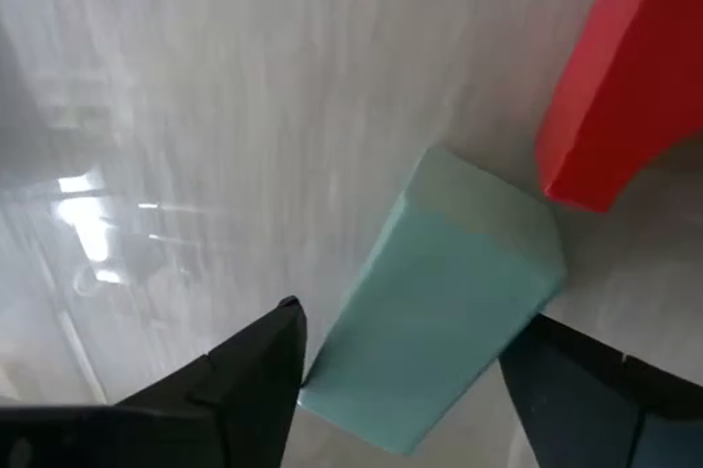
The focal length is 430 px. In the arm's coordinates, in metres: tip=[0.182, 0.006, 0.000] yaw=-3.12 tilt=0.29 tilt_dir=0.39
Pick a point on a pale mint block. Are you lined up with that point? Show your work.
Pale mint block: at (435, 314)
Where the gripper would land: (403, 317)
Gap right in the image ≈ 0.009 m
Gap up in the image ≈ 0.020 m
Image right, in the arm's axes = (cos(yaw), sin(yaw)) = (cos(-3.12), sin(-3.12)) = (-1.000, -0.022)
Image up, in the arm's axes = (-sin(yaw), cos(yaw)) = (0.022, -1.000)
Move = gap right × image right + gap up × image up = 0.009 × (-1.000, -0.022) + 0.020 × (0.022, -1.000) = (-0.009, -0.020) m
Goal = tip + move = (0.182, 0.006) + (-0.009, -0.020) = (0.173, -0.014) m
Distance to move = √((-0.009)² + (-0.020)²) = 0.022 m
Lined up (within 0.02 m)? 0.022 ≥ 0.02, so no
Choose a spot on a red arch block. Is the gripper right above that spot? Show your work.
Red arch block: at (634, 92)
Where the gripper would land: (403, 317)
Gap right in the image ≈ 0.032 m
Gap up in the image ≈ 0.058 m
Image right, in the arm's axes = (cos(yaw), sin(yaw)) = (cos(-3.12), sin(-3.12)) = (-1.000, -0.022)
Image up, in the arm's axes = (-sin(yaw), cos(yaw)) = (0.022, -1.000)
Move = gap right × image right + gap up × image up = 0.032 × (-1.000, -0.022) + 0.058 × (0.022, -1.000) = (-0.031, -0.059) m
Goal = tip + move = (0.182, 0.006) + (-0.031, -0.059) = (0.151, -0.053) m
Distance to move = √((-0.031)² + (-0.059)²) = 0.067 m
Lined up (within 0.02 m)? 0.067 ≥ 0.02, so no
